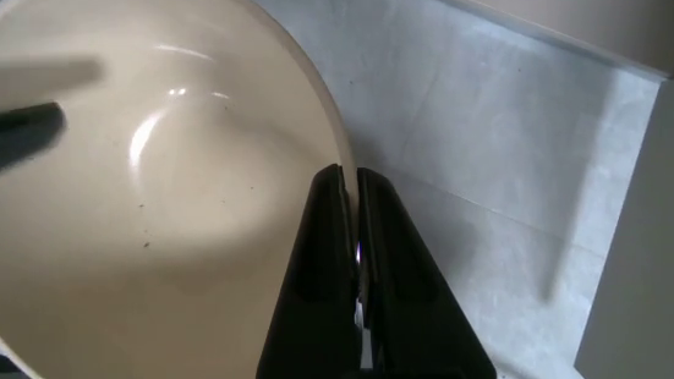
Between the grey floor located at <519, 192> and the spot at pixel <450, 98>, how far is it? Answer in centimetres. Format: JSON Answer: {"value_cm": 18.3}
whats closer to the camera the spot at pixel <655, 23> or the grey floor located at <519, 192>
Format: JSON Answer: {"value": "spot at pixel <655, 23>"}
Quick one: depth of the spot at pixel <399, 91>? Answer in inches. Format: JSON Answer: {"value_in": 25.4}
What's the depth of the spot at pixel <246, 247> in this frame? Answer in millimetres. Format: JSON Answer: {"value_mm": 179}
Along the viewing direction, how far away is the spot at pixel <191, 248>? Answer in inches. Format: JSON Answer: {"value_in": 7.1}
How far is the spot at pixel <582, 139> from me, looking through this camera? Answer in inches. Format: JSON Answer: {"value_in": 24.6}
